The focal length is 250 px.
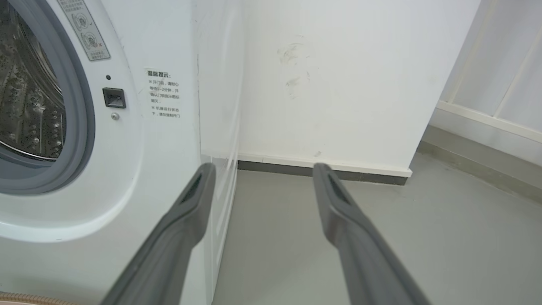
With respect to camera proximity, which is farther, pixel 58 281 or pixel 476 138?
pixel 476 138

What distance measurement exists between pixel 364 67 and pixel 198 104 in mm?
730

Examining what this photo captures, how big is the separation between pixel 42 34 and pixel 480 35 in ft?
5.346

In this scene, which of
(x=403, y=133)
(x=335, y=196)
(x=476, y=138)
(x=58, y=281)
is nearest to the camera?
(x=335, y=196)

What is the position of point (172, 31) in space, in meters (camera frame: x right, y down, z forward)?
(-0.090, -0.110, 0.223)

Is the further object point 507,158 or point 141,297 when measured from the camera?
point 507,158

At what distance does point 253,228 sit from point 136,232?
1.504ft

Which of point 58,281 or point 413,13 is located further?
point 413,13

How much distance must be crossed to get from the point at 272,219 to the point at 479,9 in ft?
4.366

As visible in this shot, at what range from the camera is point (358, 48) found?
0.808m

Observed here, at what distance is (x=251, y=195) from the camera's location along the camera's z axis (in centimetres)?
91.1

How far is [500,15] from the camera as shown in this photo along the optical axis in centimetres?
112.4

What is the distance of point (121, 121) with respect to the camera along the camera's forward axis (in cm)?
28.9

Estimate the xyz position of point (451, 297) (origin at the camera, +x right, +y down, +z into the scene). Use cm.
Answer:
(46.3, 37.1, 63.0)

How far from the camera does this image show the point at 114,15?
216mm

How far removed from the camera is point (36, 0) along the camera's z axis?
22.6 cm

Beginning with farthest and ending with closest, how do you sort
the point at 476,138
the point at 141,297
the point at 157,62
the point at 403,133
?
1. the point at 476,138
2. the point at 403,133
3. the point at 157,62
4. the point at 141,297

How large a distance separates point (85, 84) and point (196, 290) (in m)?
0.371

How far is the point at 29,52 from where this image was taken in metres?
0.568

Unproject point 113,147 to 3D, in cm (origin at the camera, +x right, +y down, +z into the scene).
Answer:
(-20.2, -0.7, 30.8)

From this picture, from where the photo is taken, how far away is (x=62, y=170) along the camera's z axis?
1.068ft

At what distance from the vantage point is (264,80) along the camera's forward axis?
0.866 metres

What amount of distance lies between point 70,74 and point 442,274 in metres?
0.921
